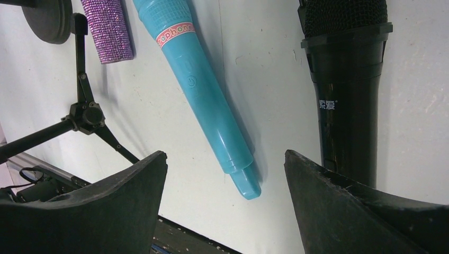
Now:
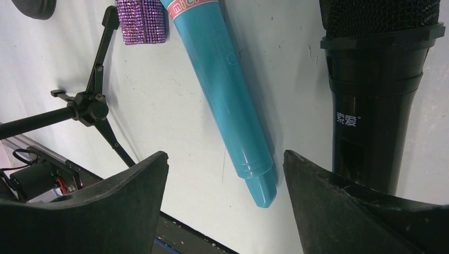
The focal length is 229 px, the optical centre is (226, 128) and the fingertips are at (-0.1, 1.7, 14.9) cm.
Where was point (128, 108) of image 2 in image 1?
[137, 118]
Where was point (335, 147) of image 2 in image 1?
[321, 133]
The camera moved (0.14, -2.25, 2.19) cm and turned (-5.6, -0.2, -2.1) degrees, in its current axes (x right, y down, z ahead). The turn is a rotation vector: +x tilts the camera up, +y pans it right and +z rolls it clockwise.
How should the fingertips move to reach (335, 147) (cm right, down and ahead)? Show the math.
Match in image 1: (321, 133)
Lens distortion: small
Without the rotation = (321, 133) rotated by (5.6, 0.2, 2.1) degrees = (322, 114)
Parallax in y = 114 − 147 = -33 px
Pixels from centre = 114 − 128 = -14 px
Depth = (focal length × move down − pixels from centre × move ahead) / parallax = (229 × (-2.25) − (-14) × 2.19) / (-33) = (-515.25 − (-30.66)) / (-33) = -484.59 / (-33) = 14.7 cm
Right of the camera = (x − centre x) × depth / focal length = (335 − 226) × 14.7 / 229 = 7.0 cm
Down from the camera = (y − centre y) × depth / focal length = (147 − 128) × 14.7 / 229 = 1.2 cm
From the fingertips = (right, down, depth) − fingertips = (7.0, 1.2, 14.7) − (-0.1, 1.7, 14.9) = (7.1, -0.5, -0.2) cm
If I closed now, would that point be between the fingertips? no
